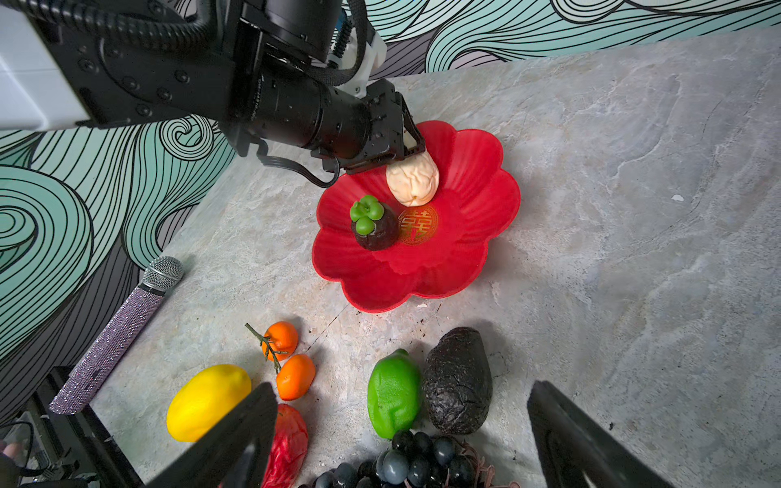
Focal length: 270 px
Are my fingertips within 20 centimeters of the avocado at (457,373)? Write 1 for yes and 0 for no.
1
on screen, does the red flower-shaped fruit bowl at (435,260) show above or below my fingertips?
above
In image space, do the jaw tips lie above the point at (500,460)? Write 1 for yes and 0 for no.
1
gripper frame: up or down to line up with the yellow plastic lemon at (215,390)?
down
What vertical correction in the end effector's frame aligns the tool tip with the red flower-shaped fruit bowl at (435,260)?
3.1 inches down
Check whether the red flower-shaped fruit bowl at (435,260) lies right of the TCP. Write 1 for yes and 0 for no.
1
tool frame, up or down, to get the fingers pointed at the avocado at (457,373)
down
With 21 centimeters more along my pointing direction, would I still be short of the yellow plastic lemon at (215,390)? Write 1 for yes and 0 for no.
0
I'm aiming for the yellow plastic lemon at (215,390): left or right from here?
left
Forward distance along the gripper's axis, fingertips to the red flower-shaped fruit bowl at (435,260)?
~8.7 inches
